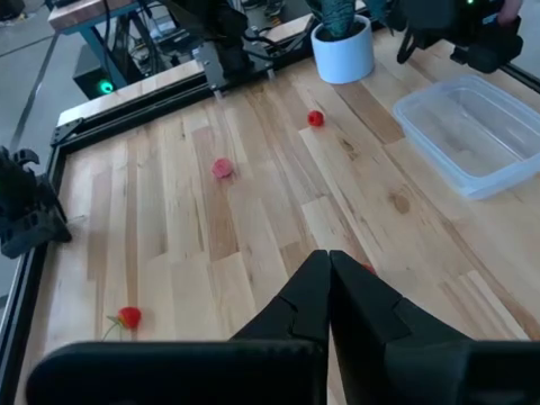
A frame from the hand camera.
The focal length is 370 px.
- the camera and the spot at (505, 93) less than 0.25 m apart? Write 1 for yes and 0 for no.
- 0
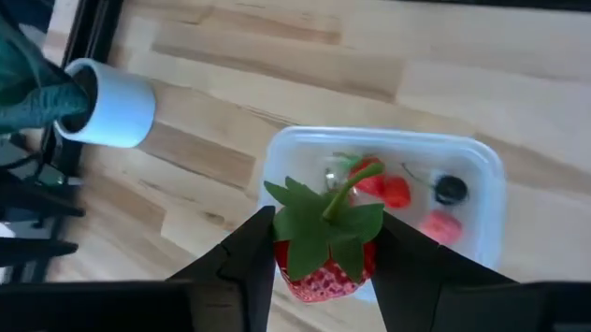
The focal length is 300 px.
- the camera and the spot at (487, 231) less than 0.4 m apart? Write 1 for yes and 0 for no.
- 1
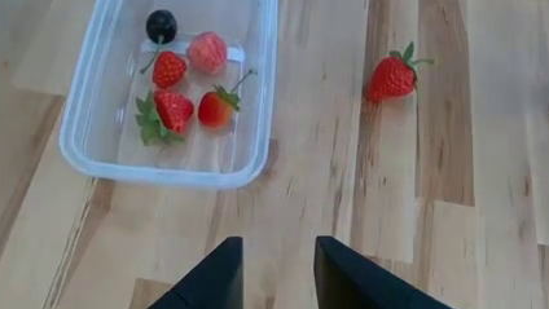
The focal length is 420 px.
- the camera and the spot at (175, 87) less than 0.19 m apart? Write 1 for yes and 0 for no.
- 0
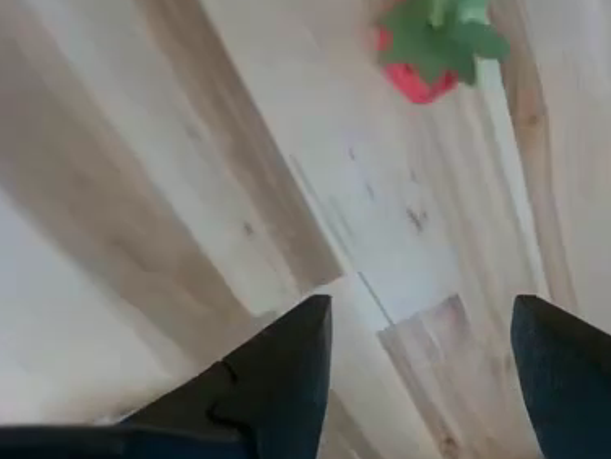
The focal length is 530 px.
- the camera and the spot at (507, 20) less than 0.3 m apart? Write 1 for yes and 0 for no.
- 1
